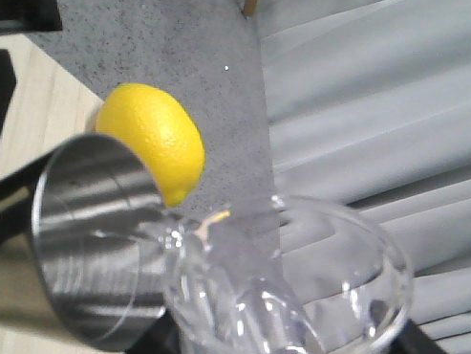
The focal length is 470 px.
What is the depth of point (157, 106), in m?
0.305
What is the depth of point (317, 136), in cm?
73.8
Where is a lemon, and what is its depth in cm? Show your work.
Position in the image: (139, 114)
Opposite edges: (113, 90), (198, 180)
Size in pixels = √((198 − 113)² + (180 − 90)²) = 124 px
Real size ≈ 8.0 cm
Distance from the camera = focal length × real size / size in pixels = 470 × 8.0 / 124 = 30.3 cm
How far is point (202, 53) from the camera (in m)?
0.590
